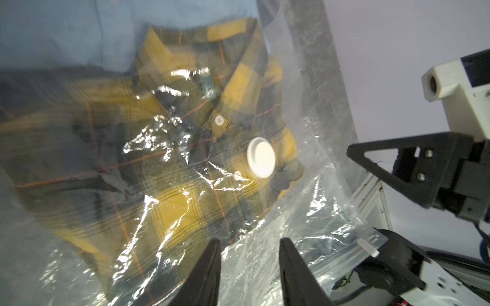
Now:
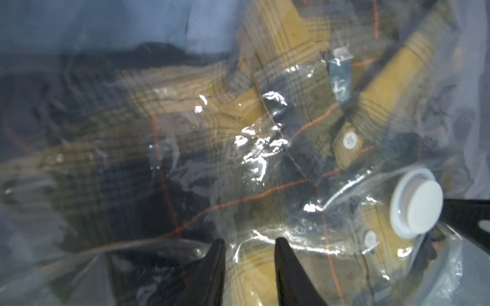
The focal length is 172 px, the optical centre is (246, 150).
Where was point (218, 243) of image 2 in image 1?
on the gripper
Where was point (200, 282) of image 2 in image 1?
on the gripper
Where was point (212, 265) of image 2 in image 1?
on the gripper
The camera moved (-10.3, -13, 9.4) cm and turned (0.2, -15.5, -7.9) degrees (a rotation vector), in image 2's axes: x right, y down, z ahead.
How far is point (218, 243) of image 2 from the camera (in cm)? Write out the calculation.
Match in image 1: it moves with the camera, so can't triangulate
Estimated depth ≈ 8.6 cm
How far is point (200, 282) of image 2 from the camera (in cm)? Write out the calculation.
Match in image 1: it moves with the camera, so can't triangulate
Estimated depth ≈ 6.4 cm
